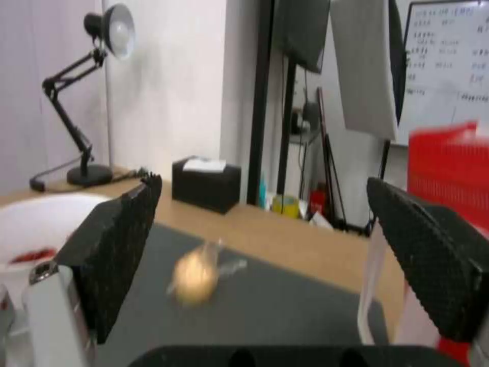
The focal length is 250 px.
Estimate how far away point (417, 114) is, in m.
2.457
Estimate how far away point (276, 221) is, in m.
0.783
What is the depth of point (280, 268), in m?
0.573
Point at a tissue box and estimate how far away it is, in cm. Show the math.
Pixel: (213, 191)
Opposite edges: (172, 177), (239, 192)
Span in pixels = sqrt((239 - 172)^2 + (192 - 177)^2) = 69 px
Actual span: about 22.6 cm
Depth = focal length * actual span / span in pixels = 250 * 22.6 / 69 = 81.9 cm
